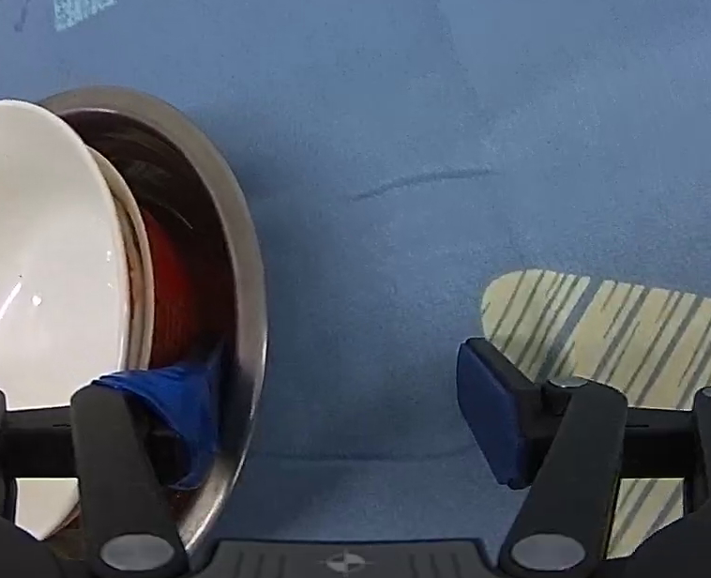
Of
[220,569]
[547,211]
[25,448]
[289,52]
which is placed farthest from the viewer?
[289,52]

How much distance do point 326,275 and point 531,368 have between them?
0.062 m

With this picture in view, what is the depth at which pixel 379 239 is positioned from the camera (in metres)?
0.192

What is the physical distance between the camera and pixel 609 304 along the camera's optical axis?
0.165m

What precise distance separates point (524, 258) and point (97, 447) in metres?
0.124

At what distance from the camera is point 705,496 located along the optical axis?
0.067m

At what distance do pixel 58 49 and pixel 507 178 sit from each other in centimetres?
20.1

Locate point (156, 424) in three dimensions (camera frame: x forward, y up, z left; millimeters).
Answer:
(97, -20, 28)

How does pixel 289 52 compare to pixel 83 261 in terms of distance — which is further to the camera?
pixel 289 52

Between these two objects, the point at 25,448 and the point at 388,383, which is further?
the point at 388,383

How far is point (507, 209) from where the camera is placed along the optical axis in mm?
180

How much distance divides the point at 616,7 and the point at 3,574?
197 millimetres

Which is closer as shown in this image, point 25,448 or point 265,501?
point 25,448

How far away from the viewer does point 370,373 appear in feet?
0.602

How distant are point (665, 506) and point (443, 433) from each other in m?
0.058

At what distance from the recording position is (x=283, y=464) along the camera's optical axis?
186 mm

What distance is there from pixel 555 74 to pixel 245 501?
0.147 meters

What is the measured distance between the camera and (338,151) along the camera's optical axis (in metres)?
0.203

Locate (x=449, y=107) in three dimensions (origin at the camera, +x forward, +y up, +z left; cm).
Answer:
(19.3, 5.1, -2.7)

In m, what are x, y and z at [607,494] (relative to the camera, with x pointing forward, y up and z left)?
(0.070, -0.023, -0.027)

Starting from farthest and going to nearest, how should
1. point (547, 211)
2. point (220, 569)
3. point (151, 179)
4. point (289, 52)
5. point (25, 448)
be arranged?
point (289, 52)
point (547, 211)
point (151, 179)
point (25, 448)
point (220, 569)

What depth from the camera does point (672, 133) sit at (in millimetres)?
167

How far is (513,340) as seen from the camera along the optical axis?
0.171m
